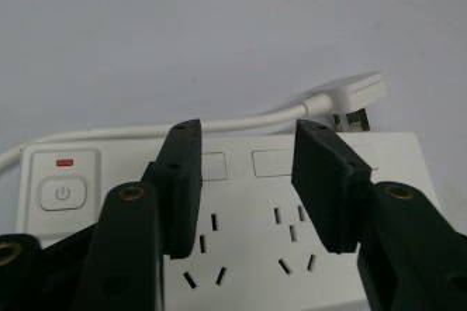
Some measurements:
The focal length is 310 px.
> Which side of the power button @ <62, 192> is the power strip not on, left or right? Format: JSON
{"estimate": "left"}
> Would shoving the red light leftward bring it closer to the middle of the picture? Format: JSON
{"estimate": "no"}
> If the power button @ <62, 192> were spun around to face directly away from the power strip, which side of the picture would it be facing, left or right? Format: JSON
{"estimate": "left"}
> Does the left side of the frame lie nearer to the red light than the right side does? Format: JSON
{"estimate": "yes"}
